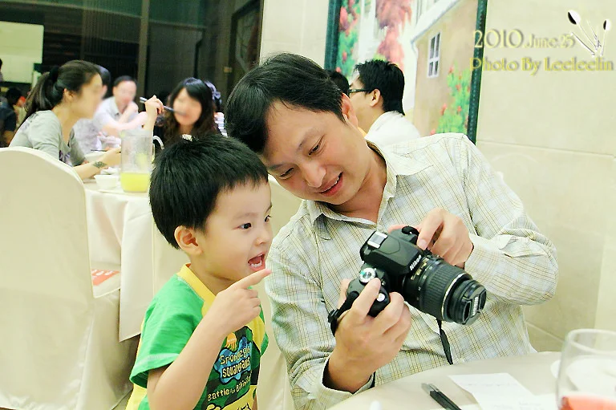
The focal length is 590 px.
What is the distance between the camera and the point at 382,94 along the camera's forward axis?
2875 mm

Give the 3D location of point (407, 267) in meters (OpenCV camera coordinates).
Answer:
(0.14, 0.09, 0.80)

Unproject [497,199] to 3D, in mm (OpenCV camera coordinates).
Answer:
(385, -11, 1189)

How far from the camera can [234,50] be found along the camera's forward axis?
5.55 meters

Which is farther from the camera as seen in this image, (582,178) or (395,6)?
(395,6)

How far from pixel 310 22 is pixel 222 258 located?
427 cm

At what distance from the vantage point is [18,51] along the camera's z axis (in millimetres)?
5172

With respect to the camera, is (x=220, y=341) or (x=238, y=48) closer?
(x=220, y=341)

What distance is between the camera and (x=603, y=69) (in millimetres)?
1498

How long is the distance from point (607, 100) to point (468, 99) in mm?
799

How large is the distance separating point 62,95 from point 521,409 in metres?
2.97

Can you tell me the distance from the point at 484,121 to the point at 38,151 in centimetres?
153

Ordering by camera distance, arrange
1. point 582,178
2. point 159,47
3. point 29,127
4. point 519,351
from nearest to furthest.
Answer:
point 519,351 → point 582,178 → point 29,127 → point 159,47

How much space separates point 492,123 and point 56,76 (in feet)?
7.67

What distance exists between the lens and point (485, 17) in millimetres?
2160

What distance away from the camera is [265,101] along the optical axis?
3.63 feet

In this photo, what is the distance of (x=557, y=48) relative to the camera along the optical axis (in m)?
1.70

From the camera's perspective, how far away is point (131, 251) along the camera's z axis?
7.19 ft

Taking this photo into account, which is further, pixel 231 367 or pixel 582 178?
pixel 582 178

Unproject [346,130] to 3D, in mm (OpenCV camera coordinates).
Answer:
(77, -149, 1167)

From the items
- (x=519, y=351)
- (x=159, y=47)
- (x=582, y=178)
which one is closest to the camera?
(x=519, y=351)

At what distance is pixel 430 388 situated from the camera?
0.80 meters

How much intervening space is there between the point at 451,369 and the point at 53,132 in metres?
2.59
